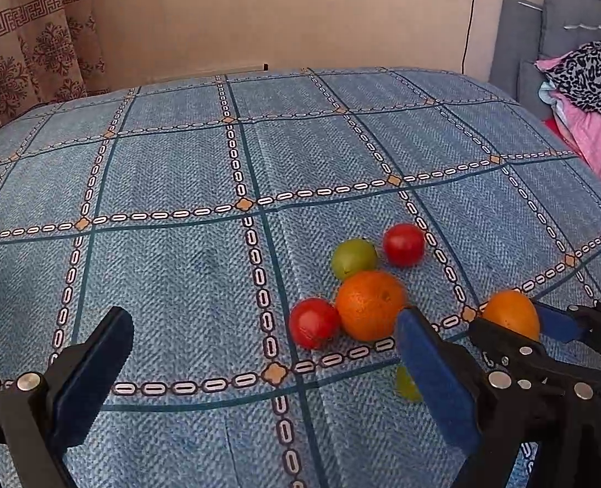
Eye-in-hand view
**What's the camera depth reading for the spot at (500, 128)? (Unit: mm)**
I'd estimate 342 millimeters.

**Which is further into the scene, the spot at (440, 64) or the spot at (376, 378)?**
Probably the spot at (440, 64).

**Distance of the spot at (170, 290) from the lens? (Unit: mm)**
About 196 millimeters.

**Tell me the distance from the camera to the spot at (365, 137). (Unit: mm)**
It's roughly 318 millimeters from the lens.

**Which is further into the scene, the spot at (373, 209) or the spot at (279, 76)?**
The spot at (279, 76) sits farther back.

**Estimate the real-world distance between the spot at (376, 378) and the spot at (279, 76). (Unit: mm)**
Best guess: 410 millimeters.

